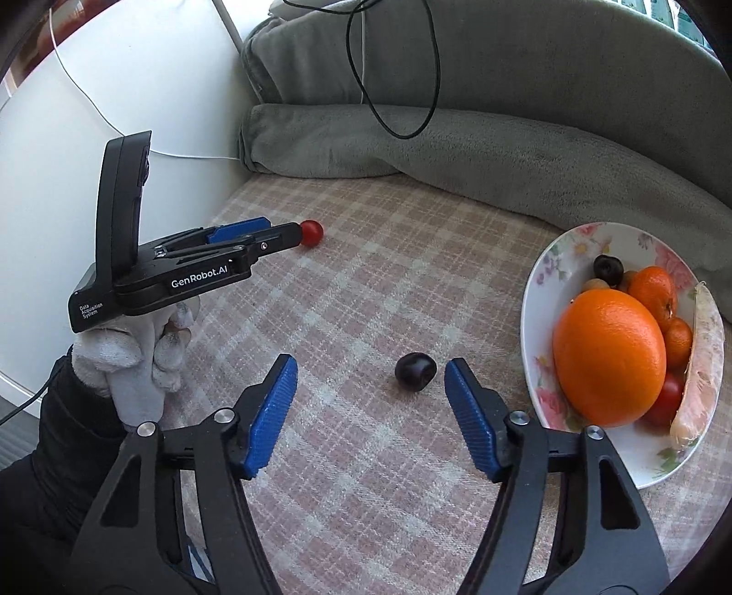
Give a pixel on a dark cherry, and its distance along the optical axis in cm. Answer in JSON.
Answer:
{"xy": [414, 371], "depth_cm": 15.5}

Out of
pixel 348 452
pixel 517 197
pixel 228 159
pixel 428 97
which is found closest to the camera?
pixel 348 452

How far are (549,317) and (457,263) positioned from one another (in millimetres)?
85

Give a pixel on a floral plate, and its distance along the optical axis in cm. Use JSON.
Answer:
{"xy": [540, 284], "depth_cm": 14.8}

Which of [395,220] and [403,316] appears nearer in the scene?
[403,316]

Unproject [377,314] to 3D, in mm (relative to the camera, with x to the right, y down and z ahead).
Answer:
(7, 18, 204)

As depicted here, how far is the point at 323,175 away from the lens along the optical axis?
1.034 ft

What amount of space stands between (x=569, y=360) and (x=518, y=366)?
0.05m

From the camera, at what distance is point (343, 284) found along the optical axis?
226mm

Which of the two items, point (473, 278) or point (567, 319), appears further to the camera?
point (473, 278)

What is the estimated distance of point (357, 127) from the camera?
26.5 centimetres

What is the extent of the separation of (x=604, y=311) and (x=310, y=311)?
0.20 metres

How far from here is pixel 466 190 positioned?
23.4 cm

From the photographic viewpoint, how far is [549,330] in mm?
139

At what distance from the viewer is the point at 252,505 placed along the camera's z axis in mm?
141

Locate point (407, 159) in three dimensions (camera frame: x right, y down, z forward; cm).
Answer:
(3.7, -12.0, 24.3)

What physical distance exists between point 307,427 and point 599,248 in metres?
0.24

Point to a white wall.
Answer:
(137,92)

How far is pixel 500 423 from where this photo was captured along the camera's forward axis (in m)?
0.07

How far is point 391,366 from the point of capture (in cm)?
18.0
